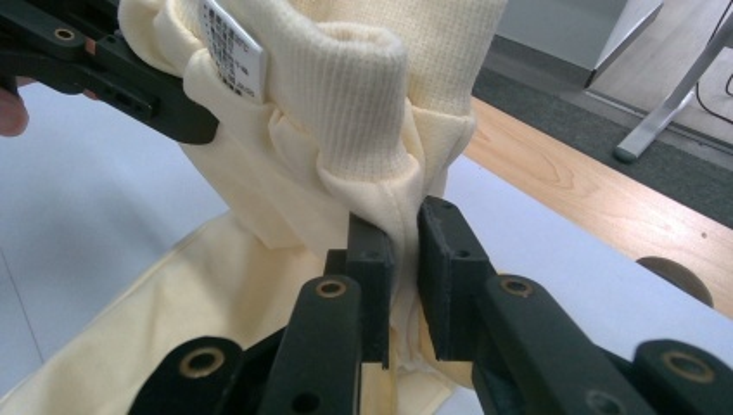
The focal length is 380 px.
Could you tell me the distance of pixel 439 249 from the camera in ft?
0.266

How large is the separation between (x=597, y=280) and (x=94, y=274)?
0.324m

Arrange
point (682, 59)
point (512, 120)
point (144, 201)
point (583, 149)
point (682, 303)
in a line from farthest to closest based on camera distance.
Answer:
point (682, 59), point (583, 149), point (512, 120), point (144, 201), point (682, 303)

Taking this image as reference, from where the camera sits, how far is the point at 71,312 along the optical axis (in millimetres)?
227

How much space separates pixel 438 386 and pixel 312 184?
145 millimetres

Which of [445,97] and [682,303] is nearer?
[445,97]

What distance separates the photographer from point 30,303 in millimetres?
230

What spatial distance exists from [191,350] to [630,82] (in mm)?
1754

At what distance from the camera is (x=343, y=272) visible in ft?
0.266

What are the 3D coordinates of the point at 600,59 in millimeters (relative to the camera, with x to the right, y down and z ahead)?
(832, -521, 1320)

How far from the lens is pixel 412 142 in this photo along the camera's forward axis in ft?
0.314

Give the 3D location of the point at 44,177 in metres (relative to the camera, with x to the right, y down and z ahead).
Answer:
(-0.255, -0.023, 0.296)

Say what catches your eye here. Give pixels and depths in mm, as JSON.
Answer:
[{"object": "ribbed collar", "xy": [363, 95], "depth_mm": 77}]

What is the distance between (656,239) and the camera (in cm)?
27.9

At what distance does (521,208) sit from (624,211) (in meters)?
0.096

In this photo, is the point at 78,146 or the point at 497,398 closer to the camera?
the point at 497,398

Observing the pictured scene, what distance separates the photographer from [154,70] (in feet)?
0.403

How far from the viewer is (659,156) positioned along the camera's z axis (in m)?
1.183
